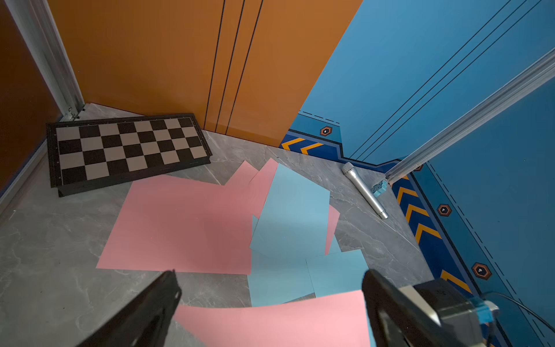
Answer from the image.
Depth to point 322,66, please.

20.5 inches.

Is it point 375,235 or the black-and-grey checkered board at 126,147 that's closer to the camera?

The black-and-grey checkered board at 126,147.

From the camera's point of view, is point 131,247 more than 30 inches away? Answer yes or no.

No.

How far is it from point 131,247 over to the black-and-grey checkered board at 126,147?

8.5 inches.

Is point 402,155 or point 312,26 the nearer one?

Point 312,26.

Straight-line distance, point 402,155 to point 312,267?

25.8 inches.

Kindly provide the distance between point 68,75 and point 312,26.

23.3 inches.

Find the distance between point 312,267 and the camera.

20.2 inches.

